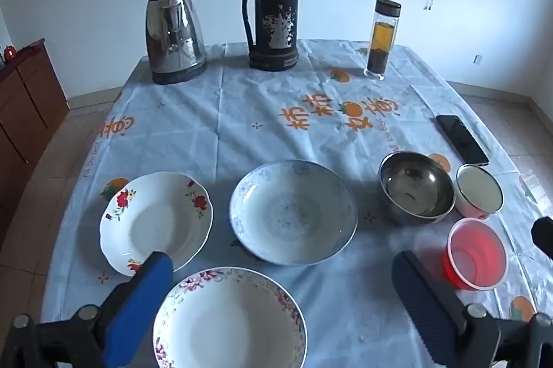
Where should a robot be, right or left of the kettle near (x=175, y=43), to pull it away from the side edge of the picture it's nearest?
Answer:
Right
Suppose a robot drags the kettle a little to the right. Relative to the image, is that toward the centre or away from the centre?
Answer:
Toward the centre
